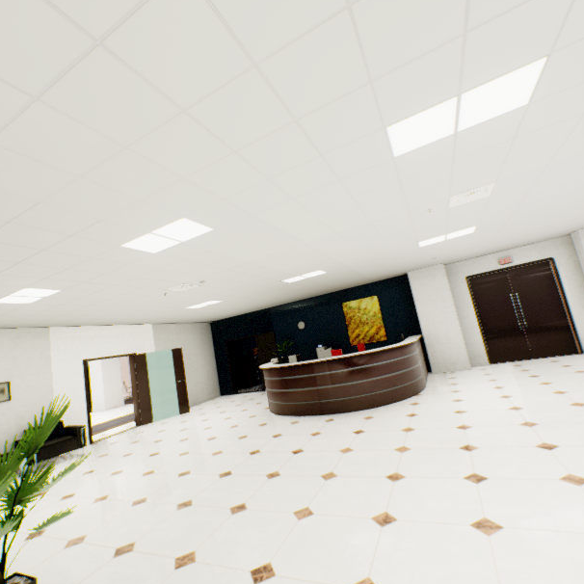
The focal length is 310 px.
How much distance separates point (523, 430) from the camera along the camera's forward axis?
151 inches

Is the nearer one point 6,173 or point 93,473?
point 6,173

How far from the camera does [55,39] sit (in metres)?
1.30

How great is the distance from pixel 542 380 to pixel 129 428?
10.2m

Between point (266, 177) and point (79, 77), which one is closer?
point (79, 77)

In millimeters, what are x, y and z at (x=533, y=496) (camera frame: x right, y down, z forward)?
(1972, 1674, 2522)

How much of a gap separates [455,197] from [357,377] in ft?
12.6

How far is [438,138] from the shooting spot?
2573 mm

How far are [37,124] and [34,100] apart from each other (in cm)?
18

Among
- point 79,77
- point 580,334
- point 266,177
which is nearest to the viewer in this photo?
point 79,77

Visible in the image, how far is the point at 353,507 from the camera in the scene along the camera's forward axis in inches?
111

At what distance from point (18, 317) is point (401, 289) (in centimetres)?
952

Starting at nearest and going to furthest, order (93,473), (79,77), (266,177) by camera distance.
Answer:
(79,77) → (266,177) → (93,473)

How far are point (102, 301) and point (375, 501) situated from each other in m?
5.65

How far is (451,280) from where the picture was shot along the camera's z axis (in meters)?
9.10

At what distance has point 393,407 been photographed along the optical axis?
6.00 meters

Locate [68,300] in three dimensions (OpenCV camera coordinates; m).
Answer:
(-3.92, 0.15, 5.38)

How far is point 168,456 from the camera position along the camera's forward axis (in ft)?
17.9

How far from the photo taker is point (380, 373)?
20.8 ft

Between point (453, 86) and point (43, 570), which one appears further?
point (43, 570)

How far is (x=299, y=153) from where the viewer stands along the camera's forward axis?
2.42 metres

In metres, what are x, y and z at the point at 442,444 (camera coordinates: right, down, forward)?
(1.88, 1.91, 3.85)

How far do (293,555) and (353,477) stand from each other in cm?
127
